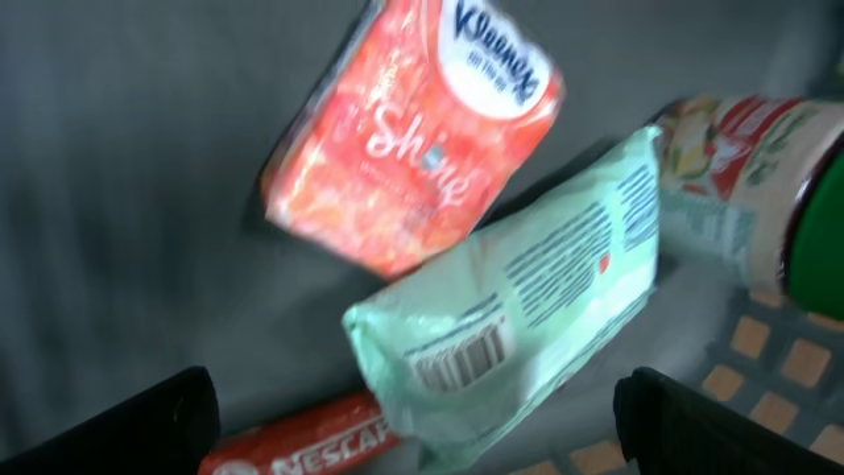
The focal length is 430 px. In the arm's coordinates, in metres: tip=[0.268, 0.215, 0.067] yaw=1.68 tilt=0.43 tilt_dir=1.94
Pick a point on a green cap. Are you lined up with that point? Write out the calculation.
Green cap: pixel (815, 263)
Where the gripper would land: (402, 365)
Offset right in the picture ~ 0.121 m
Offset up in the picture ~ 0.016 m
Picture right, in the arm's axes = (cos(yaw), sin(yaw)) = (cos(1.68), sin(1.68)) = (-0.109, 0.994)
Picture up, in the arm's axes = (-sin(yaw), cos(yaw)) = (-0.994, -0.109)
Move = offset right * picture right + offset up * picture up = 0.121 * (-0.109, 0.994) + 0.016 * (-0.994, -0.109) = (-0.029, 0.119) m
Goal = tip + move = (0.268, 0.215) + (-0.029, 0.119) = (0.239, 0.334) m
Distance to move = sqrt((-0.029)**2 + 0.119**2) = 0.122 m
Lined up (within 0.02 m)? 0.122 >= 0.02, so no
